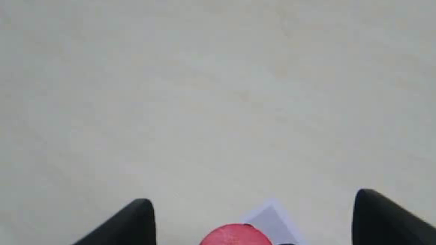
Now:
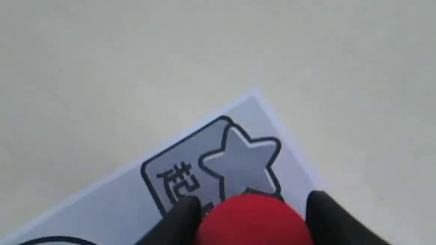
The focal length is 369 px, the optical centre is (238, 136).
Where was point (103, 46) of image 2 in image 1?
[138, 165]
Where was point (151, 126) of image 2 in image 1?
[181, 236]
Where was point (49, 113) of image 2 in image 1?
[91, 227]
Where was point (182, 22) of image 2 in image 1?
[205, 141]
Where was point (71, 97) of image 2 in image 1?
[110, 212]
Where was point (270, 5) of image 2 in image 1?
[279, 125]
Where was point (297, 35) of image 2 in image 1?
[304, 150]
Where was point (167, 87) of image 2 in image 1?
[194, 199]
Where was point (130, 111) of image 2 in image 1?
[163, 222]
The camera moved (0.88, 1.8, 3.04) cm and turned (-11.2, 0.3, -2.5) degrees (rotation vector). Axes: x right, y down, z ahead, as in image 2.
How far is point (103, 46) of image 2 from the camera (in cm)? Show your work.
Match in image 1: (138, 165)
Lens distortion: small
Without the rotation = (138, 165) rotated by (11.2, -0.3, 2.5) degrees = (136, 88)
Shift in y = 88 - 46 = 42 px
Pixels from centre = 88 - 136 = -48 px
Depth = (focal length * move down - pixels from centre * move ahead) / shift = (369 * 1.8 - (-48) * 3.04) / 42 = (664.2 - (-145.92)) / 42 = 810.12 / 42 = 19.3 cm
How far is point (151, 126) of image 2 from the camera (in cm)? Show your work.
Match in image 1: (181, 236)
Lens distortion: small
Without the rotation = (181, 236) rotated by (11.2, -0.3, 2.5) degrees = (178, 159)
Shift in y = 159 - 126 = 33 px
Pixels from centre = 159 - 136 = 23 px
Depth = (focal length * move down - pixels from centre * move ahead) / shift = (369 * 1.8 - 23 * 3.04) / 33 = (664.2 - 69.92) / 33 = 594.28 / 33 = 18.0 cm
